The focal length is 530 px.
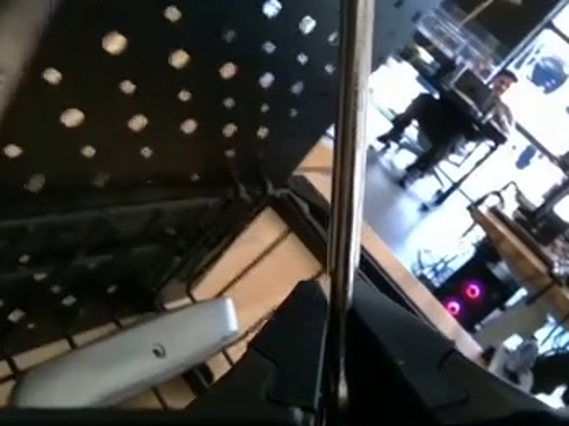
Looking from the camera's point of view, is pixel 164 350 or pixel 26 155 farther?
pixel 164 350

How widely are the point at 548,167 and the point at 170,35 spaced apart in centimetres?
385.2

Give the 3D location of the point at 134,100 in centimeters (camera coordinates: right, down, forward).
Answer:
(-4.8, -3.6, 16.9)

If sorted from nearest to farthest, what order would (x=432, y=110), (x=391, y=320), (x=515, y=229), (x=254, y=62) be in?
(x=391, y=320) < (x=254, y=62) < (x=515, y=229) < (x=432, y=110)

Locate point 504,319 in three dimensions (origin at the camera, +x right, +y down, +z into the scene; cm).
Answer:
(81.2, 39.3, 195.7)

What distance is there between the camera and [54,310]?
0.23 m

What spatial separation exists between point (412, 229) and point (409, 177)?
2.632 feet

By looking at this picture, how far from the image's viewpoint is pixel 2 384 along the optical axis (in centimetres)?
23.5

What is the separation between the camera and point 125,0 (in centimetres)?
13.7

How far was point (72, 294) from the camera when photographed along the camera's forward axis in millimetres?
230

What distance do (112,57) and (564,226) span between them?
7.615 ft

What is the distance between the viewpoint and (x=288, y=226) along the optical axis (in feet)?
1.88

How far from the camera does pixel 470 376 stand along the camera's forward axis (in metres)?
0.07

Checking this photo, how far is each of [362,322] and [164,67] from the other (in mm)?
116

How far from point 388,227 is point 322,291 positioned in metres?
3.23

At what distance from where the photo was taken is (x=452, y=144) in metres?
3.92

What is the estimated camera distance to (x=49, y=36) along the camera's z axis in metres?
0.13

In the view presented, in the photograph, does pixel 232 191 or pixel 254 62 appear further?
pixel 232 191

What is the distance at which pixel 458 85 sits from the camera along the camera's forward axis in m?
3.95

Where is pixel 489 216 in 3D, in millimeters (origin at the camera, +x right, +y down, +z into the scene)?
(748, 12, 1934)

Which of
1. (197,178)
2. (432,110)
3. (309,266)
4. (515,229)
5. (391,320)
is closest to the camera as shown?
(391,320)

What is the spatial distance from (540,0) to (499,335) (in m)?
2.84
